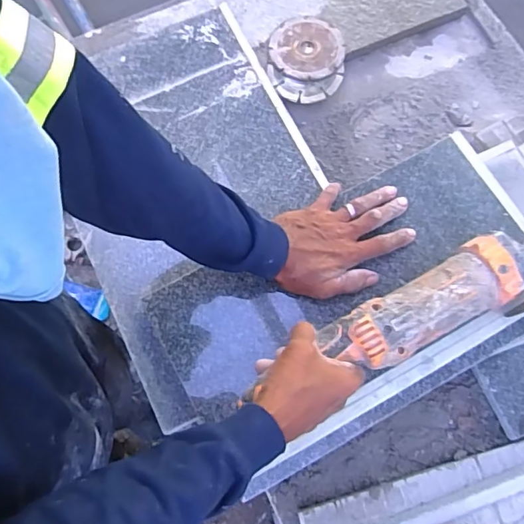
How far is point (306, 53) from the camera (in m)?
0.699
